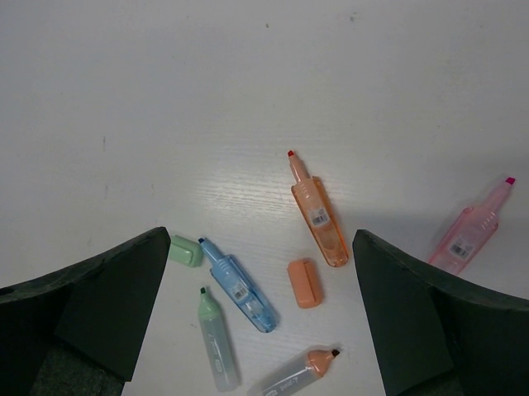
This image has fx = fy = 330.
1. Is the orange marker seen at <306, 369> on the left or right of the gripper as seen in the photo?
right
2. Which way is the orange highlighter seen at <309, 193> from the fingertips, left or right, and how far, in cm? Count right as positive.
3.9
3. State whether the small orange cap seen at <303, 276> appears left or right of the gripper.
right
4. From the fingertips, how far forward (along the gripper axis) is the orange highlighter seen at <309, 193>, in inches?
4.3
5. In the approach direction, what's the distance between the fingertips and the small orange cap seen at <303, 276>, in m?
0.050
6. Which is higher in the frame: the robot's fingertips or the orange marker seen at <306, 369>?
the robot's fingertips
